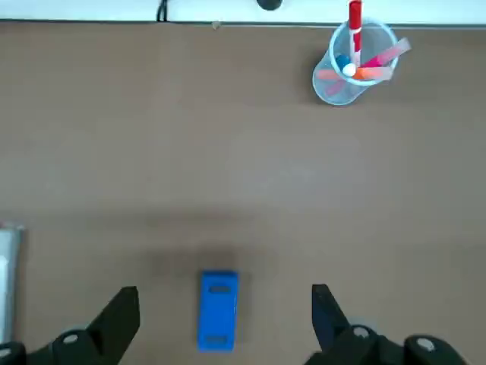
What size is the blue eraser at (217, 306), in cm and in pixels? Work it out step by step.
Physical size ≈ 11.4 cm
Endpoints: (215, 350), (220, 271)
Size in pixels = √((220 - 215)² + (350 - 271)²) = 79 px
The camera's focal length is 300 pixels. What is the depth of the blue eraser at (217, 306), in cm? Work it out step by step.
Depth = focal length × physical size / size in pixels = 300 × 11.4 / 79 = 43.3 cm
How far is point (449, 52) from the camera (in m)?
0.47
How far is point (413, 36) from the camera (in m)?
0.47
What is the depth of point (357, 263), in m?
0.46
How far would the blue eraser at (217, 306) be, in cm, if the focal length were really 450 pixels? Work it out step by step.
Depth = focal length × physical size / size in pixels = 450 × 11.4 / 79 = 64.9 cm
